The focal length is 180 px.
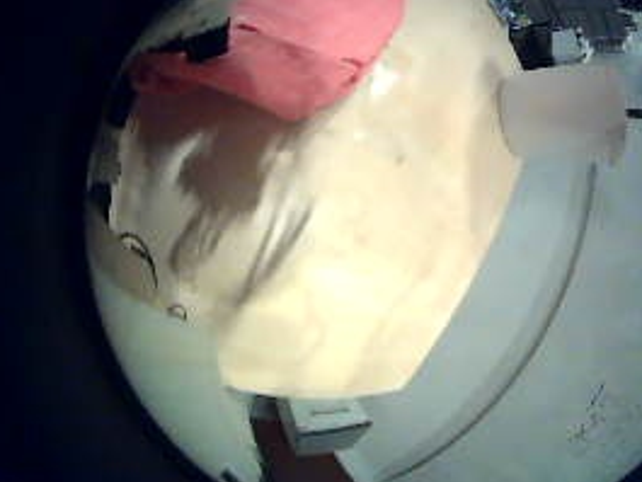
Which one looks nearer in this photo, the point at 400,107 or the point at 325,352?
the point at 400,107

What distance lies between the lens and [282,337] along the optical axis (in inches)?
8.01

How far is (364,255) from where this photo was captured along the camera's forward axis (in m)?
0.189

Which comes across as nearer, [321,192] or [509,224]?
[321,192]

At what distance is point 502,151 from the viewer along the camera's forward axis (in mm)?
172

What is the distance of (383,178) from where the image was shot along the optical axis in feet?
0.538

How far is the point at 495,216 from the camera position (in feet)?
0.709

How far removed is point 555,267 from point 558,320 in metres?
0.200

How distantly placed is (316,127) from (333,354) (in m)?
0.254

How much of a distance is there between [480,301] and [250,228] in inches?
31.12

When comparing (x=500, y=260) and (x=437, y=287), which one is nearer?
(x=437, y=287)

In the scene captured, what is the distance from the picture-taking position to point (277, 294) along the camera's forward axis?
0.186 metres

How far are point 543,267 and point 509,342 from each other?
31.6 centimetres

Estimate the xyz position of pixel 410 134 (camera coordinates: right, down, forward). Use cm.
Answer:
(8.3, -11.1, 15.1)

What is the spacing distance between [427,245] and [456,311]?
650 mm

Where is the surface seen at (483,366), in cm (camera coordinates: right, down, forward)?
(52.3, 52.5, 42.7)

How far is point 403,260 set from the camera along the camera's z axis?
202 mm

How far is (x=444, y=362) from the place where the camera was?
0.583 m

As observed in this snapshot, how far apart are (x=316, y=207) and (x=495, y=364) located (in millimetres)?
801

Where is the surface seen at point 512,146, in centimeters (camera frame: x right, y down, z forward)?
(30.7, -16.3, 16.0)

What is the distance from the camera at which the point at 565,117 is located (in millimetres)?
43
